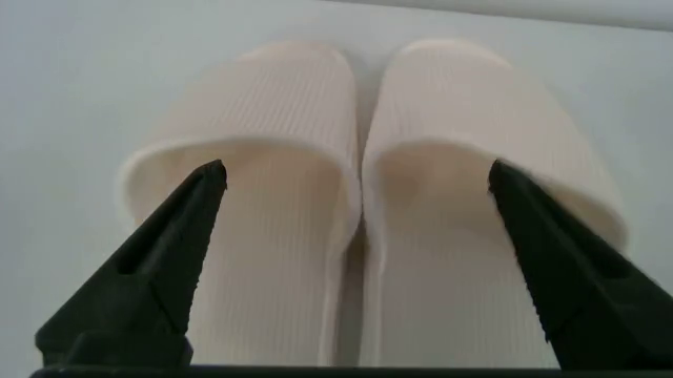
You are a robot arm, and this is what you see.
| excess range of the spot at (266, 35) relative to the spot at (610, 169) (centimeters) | 4.4 |
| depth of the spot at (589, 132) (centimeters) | 24.3 |
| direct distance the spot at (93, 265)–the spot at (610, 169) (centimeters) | 34.7 |
